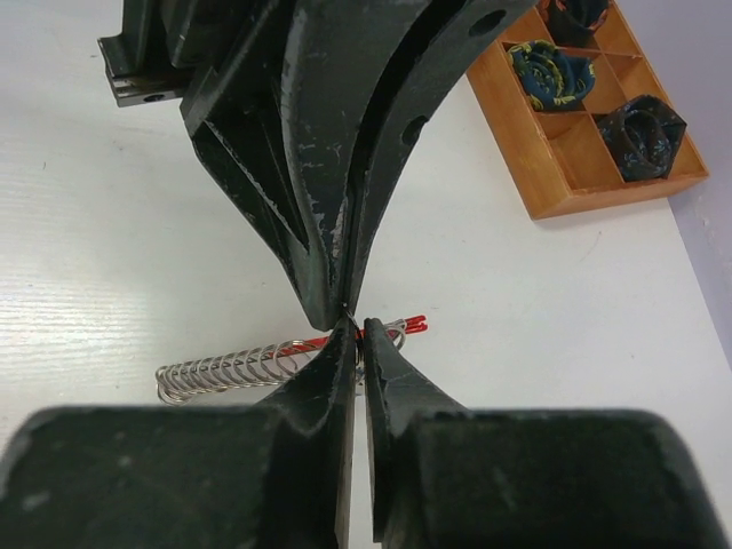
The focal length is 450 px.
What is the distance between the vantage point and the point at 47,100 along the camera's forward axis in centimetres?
28.1

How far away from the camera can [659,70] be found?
1.897ft

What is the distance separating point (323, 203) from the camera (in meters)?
0.112

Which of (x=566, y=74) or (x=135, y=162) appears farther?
(x=566, y=74)

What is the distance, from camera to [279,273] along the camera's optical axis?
1.002 feet

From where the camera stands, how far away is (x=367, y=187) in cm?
11.8

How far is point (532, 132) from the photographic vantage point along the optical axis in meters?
0.412

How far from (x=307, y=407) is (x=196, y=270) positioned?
23.1 centimetres

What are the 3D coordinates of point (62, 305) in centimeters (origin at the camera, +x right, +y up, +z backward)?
(-16.9, -1.7, -24.7)

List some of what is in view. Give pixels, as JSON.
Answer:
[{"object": "red loop strap", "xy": [410, 325]}, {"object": "silver chain", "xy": [223, 370]}]

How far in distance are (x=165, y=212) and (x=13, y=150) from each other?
0.090 meters

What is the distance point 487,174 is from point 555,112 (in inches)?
3.42

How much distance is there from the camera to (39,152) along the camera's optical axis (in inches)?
10.58

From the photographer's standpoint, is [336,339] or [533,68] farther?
[533,68]

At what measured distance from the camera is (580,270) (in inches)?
17.18

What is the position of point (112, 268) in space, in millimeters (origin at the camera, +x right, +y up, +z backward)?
(-151, 5, -264)

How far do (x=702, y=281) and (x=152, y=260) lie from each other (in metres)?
0.584

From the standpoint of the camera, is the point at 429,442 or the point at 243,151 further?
the point at 243,151
